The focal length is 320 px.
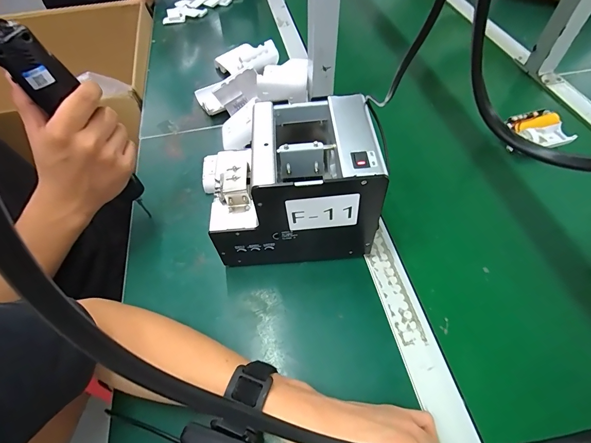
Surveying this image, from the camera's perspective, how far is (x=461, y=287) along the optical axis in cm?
39.1

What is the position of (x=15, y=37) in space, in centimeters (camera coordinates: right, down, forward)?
(-23.4, -15.4, 27.1)

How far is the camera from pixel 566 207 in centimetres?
44.8

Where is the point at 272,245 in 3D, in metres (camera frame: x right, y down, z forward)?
(-0.027, 0.027, 0.369)

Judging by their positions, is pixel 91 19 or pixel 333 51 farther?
pixel 91 19

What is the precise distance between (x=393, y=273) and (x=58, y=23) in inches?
37.51

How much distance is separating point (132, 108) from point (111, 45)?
0.401 meters

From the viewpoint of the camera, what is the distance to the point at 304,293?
383 millimetres

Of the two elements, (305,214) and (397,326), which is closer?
(305,214)

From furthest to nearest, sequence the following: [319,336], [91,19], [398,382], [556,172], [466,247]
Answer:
[91,19]
[556,172]
[466,247]
[319,336]
[398,382]

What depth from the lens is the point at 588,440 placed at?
0.133m

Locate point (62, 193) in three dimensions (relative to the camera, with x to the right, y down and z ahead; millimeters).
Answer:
(-245, -29, 340)

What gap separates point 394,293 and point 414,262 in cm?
5.3

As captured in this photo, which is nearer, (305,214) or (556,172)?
(305,214)

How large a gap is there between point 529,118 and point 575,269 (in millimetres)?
244

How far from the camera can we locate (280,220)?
0.333m

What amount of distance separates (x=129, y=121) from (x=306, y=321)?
0.501 m

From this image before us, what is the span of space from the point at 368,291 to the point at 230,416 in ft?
0.638

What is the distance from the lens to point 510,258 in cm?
40.2

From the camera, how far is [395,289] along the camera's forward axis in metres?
0.382

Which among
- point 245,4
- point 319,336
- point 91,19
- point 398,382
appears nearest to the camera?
point 398,382

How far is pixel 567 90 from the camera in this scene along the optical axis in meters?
0.579

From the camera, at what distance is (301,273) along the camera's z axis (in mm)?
397
